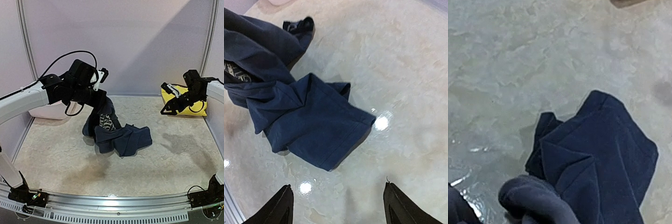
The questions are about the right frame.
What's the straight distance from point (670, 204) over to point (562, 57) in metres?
0.251 m
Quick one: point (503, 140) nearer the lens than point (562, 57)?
yep
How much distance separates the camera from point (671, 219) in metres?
0.381 m
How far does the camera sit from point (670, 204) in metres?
0.389 m
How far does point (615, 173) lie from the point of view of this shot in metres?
0.347 m
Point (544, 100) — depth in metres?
0.416 m
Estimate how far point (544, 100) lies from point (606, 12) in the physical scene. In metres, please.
0.197 m
